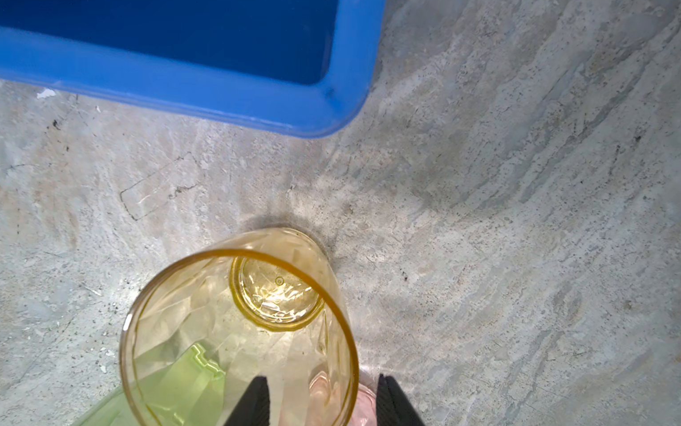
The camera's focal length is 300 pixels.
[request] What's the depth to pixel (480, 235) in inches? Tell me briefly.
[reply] Pixel (480, 235) sits about 7.5 in away.
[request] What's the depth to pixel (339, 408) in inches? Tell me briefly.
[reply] Pixel (339, 408) sits about 4.3 in away.
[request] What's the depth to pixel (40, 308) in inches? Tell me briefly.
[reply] Pixel (40, 308) sits about 7.4 in away.
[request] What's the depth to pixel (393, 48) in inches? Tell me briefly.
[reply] Pixel (393, 48) sits about 6.8 in away.
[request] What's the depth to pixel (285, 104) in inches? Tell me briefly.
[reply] Pixel (285, 104) sits about 3.2 in away.
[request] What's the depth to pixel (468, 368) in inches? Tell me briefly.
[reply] Pixel (468, 368) sits about 8.0 in away.
